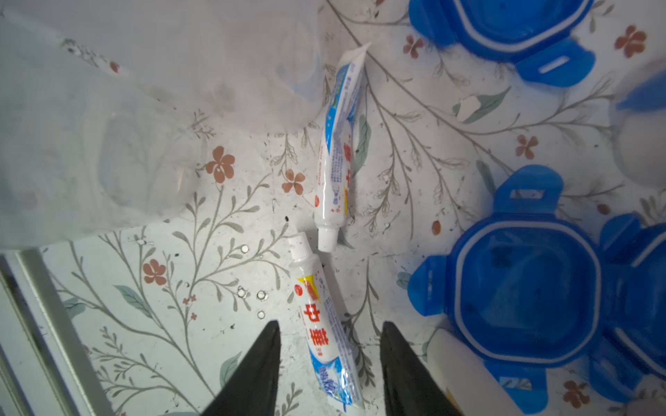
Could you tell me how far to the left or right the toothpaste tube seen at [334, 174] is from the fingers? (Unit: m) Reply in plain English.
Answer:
0.001 m right.
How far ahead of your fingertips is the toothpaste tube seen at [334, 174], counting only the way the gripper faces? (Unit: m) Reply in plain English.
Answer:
0.056 m along the approach axis.
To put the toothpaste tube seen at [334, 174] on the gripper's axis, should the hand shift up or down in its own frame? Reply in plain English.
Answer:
You'd move up.
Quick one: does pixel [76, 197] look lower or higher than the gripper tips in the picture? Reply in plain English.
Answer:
Pixel [76, 197] is higher in the picture.
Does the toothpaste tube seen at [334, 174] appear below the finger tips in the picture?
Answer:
No.
